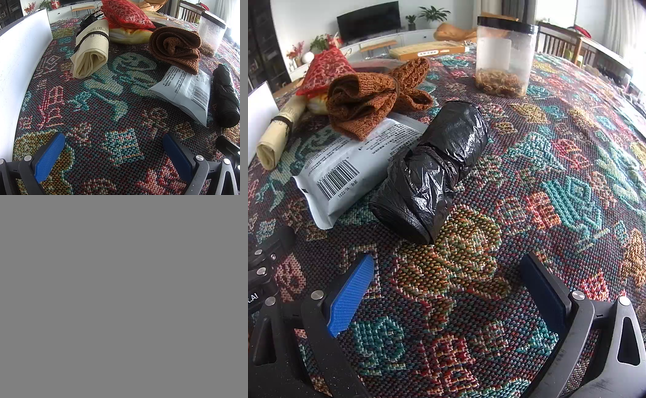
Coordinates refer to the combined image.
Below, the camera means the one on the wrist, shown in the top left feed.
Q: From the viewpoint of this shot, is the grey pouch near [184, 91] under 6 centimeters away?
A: No.
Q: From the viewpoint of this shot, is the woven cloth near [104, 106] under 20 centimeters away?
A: Yes.
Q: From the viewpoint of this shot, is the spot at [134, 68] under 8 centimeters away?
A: No.
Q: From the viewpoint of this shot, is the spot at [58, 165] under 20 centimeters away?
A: Yes.
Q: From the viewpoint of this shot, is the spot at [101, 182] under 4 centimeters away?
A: No.
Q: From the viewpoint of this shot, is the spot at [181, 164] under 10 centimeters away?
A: Yes.
